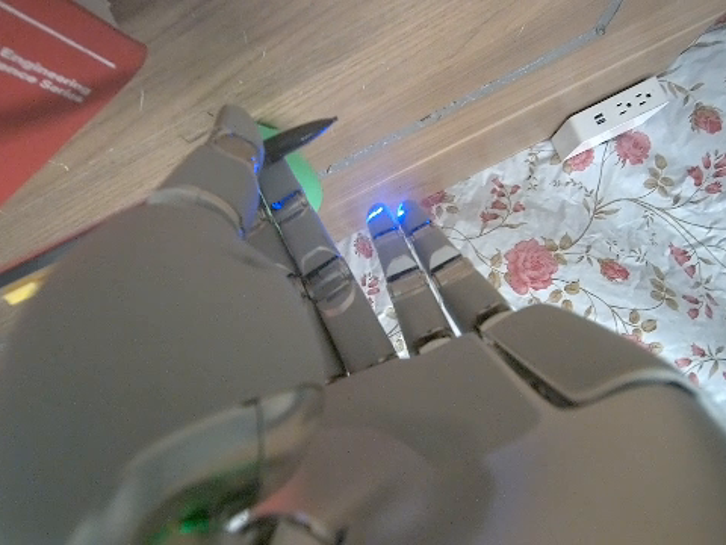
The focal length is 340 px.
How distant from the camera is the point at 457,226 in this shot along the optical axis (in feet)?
1.907

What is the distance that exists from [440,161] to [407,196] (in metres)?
0.095

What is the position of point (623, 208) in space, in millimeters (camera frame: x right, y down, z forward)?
(432, -98, 551)

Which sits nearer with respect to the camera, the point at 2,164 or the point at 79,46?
the point at 79,46

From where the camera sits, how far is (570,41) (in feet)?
1.068

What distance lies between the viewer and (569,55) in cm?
34.9

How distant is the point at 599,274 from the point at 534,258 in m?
0.096

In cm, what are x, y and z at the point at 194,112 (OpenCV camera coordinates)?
(-10.8, -9.4, 22.2)

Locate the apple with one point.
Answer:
[310,185]

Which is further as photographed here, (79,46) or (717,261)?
(717,261)

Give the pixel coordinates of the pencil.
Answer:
(6, 279)

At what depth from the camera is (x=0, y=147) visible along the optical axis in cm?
14.6

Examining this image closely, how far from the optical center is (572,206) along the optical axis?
55.9cm

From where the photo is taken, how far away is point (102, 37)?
123 millimetres

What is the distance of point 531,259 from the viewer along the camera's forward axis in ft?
1.764

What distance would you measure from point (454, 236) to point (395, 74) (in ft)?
1.134

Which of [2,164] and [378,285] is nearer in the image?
[2,164]

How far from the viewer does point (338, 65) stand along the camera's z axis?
0.235 meters

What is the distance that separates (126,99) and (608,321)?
60.6cm
